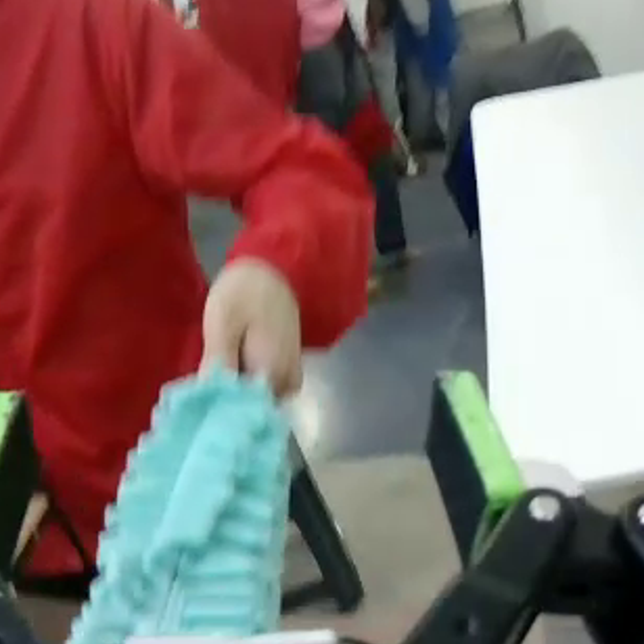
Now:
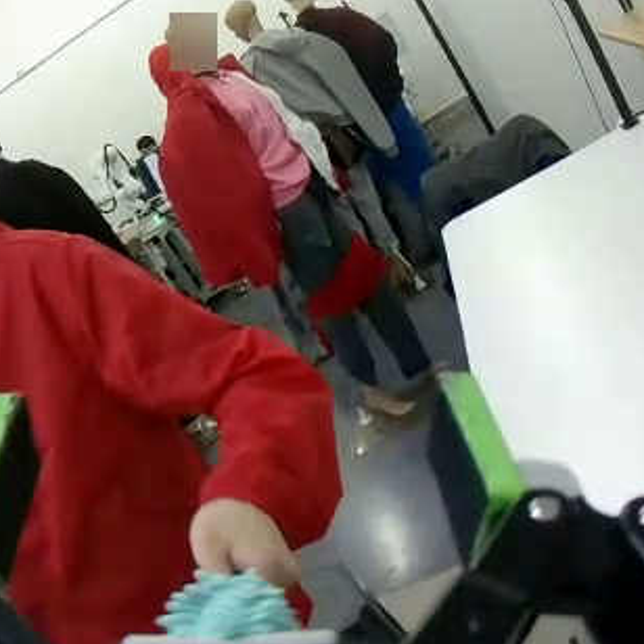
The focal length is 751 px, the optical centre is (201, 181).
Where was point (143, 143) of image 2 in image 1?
out of view
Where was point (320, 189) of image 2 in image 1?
[349, 41]
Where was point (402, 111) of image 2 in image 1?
out of view
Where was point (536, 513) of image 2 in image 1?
on the gripper
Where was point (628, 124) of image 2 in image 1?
out of view
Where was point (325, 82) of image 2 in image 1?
out of view
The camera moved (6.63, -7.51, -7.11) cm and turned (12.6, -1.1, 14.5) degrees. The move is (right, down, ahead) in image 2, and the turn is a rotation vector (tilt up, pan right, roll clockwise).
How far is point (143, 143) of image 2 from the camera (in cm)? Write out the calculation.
Same point in image 1: out of view, so can't triangulate
Depth by eye ≈ 536.2 cm
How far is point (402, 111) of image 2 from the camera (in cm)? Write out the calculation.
Same point in image 1: out of view, so can't triangulate
Depth by eye ≈ 334.4 cm
